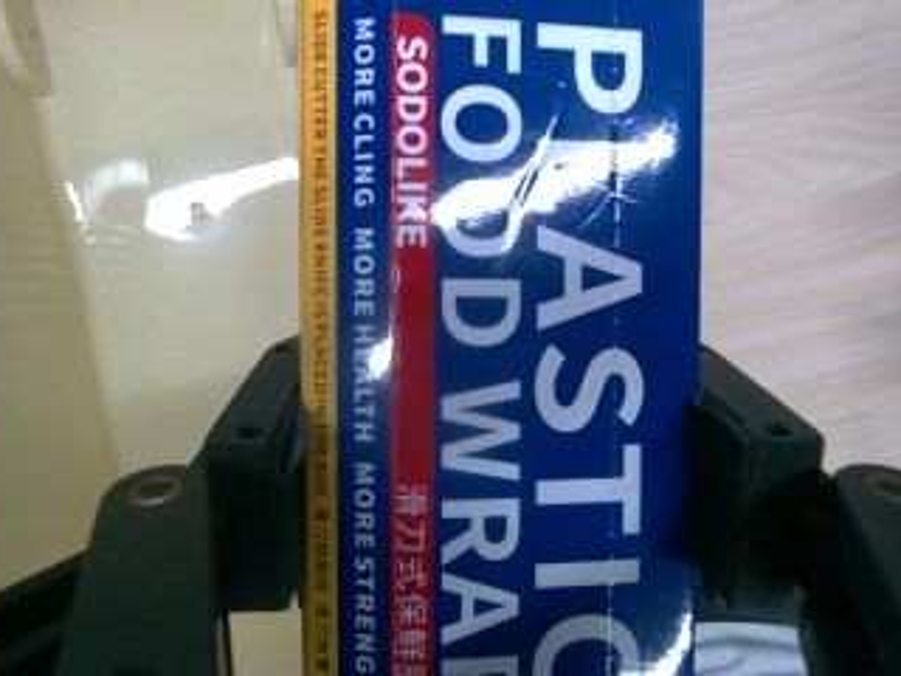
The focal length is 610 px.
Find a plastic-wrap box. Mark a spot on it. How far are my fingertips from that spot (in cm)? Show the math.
Where the fingertips would meet: at (474, 378), depth ≈ 11.4 cm
Plastic-wrap box: at (502, 116), depth ≈ 8.1 cm
Ahead = object depth - fingertip depth = 8.1 - 11.4 = -3.3 cm
Right of the fingertips ≈ 0.1 cm
Down from the fingertips ≈ -3.7 cm
Total distance = √(ahead² + right² + down²) = √((-3.3)² + 0.1² + (-3.7)²) = 5.0 cm
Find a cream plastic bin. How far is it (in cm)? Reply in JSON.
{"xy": [63, 133], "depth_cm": 32.2}
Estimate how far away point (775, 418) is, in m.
0.077
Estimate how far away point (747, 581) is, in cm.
7.6
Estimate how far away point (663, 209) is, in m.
0.084
